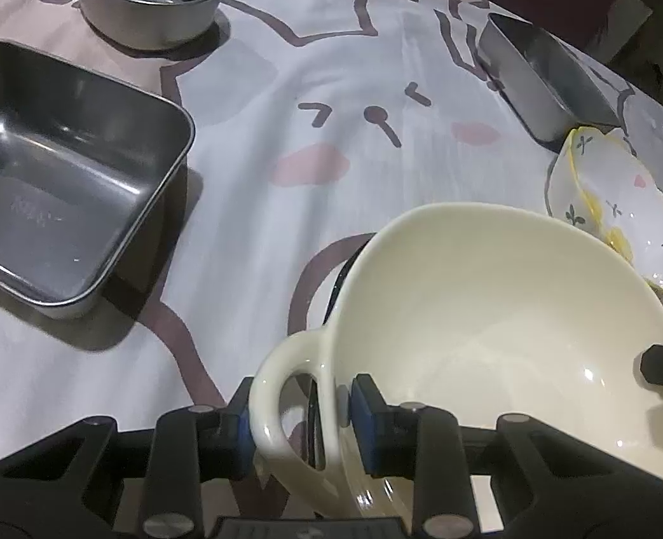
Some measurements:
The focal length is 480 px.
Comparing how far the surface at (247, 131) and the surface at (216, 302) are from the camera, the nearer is the surface at (216, 302).
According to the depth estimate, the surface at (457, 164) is 309 millimeters from the camera.
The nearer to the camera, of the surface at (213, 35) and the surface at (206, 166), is the surface at (206, 166).
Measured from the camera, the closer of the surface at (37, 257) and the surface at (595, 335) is the surface at (37, 257).
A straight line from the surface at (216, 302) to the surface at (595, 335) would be 181 millimeters long.
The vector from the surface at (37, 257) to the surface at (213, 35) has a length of 193 millimeters.
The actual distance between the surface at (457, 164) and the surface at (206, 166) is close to 168 millimeters.
